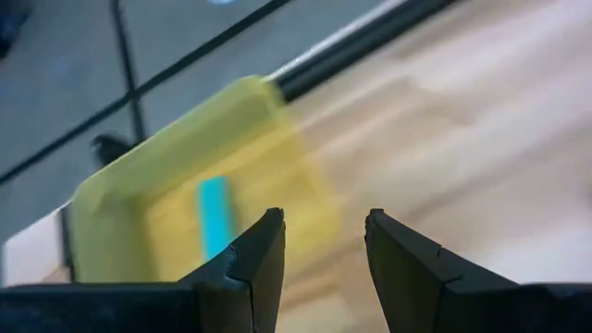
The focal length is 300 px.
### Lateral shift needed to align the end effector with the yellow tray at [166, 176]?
131 mm left

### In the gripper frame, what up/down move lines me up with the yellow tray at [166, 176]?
44 mm down

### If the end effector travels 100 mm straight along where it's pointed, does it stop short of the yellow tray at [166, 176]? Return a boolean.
true

